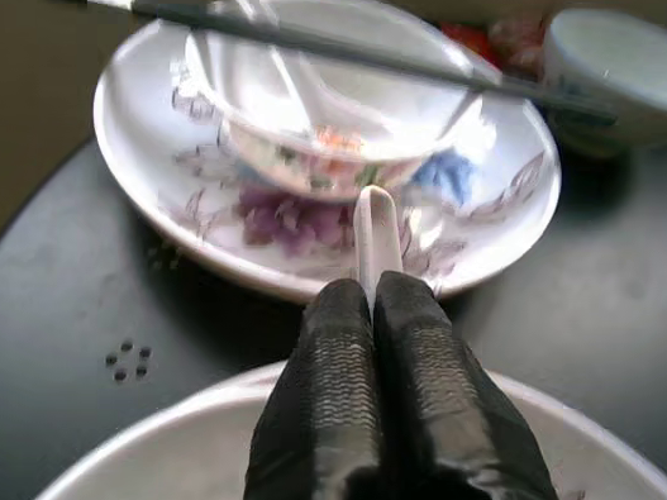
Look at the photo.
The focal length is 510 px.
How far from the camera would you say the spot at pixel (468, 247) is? 23 centimetres
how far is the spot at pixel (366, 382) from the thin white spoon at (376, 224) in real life 6 centimetres
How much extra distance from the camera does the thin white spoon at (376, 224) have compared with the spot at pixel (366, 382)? 6 centimetres
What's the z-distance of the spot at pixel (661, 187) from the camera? 32 centimetres
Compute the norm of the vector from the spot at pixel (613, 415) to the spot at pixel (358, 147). 15 centimetres
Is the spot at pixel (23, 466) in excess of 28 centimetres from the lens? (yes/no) no
